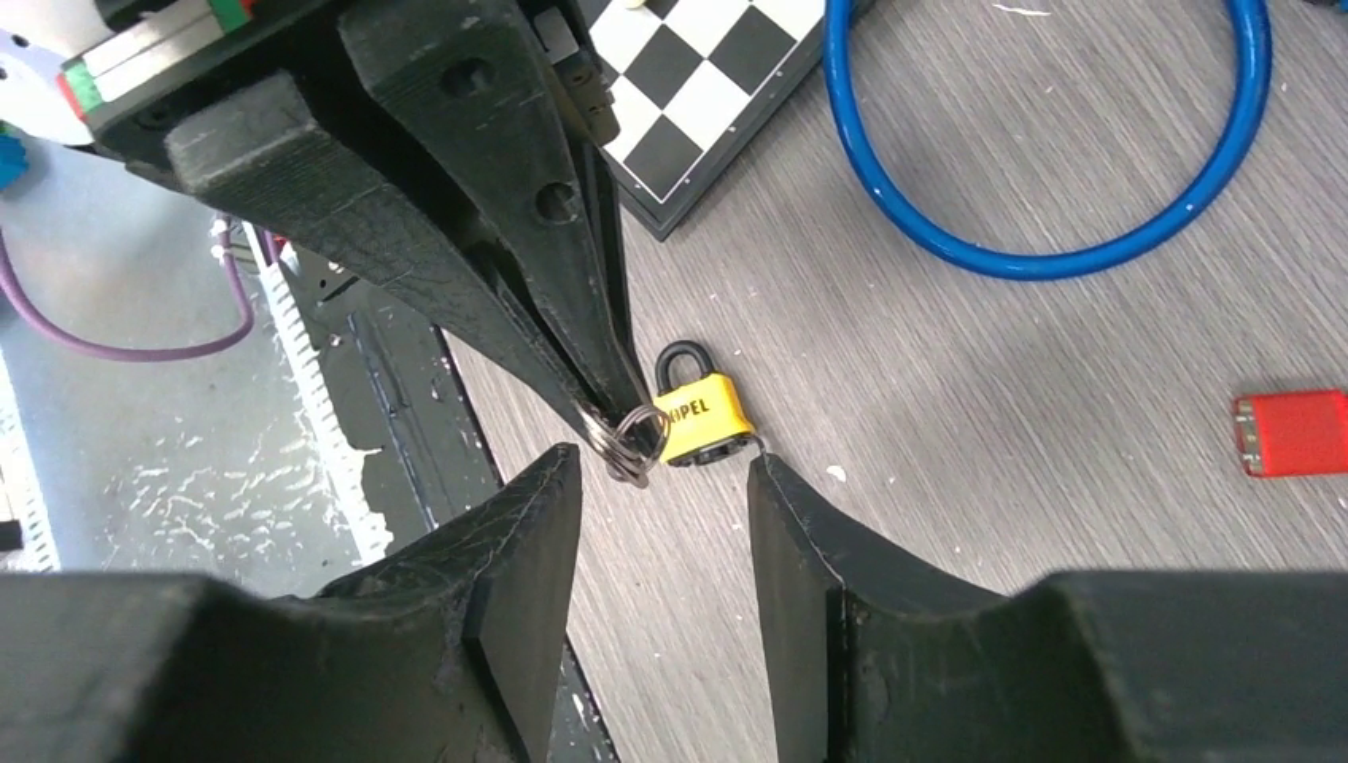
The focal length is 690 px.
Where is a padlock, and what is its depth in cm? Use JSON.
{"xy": [709, 425], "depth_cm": 35.4}
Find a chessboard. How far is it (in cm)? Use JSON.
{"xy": [709, 59], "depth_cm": 36.5}
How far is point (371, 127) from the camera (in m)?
0.114
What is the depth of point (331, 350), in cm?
48.8
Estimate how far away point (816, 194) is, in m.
0.363
